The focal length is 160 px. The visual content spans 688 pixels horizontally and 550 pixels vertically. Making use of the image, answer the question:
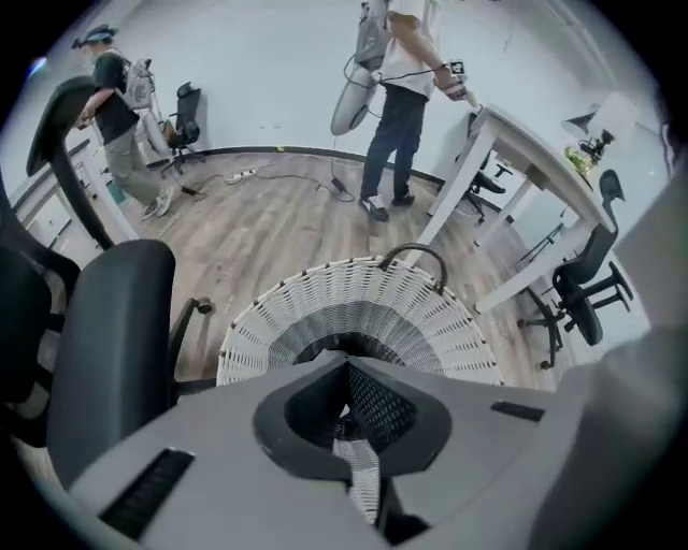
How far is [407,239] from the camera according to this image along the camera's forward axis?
1015 millimetres

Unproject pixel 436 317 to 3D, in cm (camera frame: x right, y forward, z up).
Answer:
(19.1, 30.3, -8.1)

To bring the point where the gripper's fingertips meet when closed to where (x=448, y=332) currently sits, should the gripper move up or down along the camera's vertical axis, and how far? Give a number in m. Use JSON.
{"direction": "down", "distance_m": 0.057}

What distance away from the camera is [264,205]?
3.300 feet

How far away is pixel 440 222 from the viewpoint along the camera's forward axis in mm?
618

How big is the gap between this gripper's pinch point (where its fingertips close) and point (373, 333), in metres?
0.372

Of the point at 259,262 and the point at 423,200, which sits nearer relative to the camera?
the point at 259,262

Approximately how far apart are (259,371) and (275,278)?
1.749ft

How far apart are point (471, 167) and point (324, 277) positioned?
0.619m

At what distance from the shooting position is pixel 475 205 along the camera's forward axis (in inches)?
59.17

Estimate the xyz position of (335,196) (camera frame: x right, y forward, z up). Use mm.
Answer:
(-64, 1186, 640)

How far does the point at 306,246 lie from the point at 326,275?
1.980 ft

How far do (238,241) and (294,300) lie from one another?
758 mm

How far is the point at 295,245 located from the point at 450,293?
752mm

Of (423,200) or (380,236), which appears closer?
(380,236)

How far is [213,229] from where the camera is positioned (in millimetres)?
821

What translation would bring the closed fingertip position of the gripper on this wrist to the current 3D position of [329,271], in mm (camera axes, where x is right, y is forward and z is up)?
(-33, 164, 65)

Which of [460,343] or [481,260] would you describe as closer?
[460,343]

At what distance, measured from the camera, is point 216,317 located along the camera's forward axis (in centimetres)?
55.6

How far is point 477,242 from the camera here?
1.161 meters

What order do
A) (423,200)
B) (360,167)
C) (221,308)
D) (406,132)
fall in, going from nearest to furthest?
1. (221,308)
2. (406,132)
3. (423,200)
4. (360,167)

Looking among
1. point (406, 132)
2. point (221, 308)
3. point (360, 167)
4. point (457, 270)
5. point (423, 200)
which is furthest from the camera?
point (360, 167)

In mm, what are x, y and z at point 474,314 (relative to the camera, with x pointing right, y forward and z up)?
(732, 759, -204)

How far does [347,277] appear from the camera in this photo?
0.306 metres

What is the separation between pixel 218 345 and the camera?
500 millimetres

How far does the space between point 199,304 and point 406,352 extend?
29.48 inches

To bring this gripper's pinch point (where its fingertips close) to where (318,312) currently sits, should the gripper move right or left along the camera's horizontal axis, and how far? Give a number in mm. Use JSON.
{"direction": "left", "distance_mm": 63}
